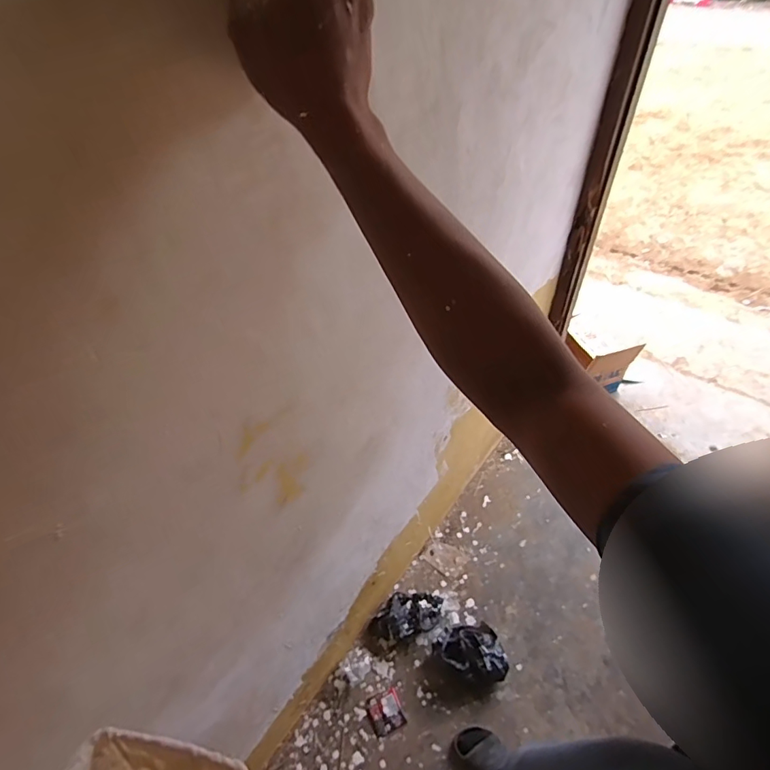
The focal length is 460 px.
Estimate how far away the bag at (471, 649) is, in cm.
130.4
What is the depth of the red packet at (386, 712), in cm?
124.9
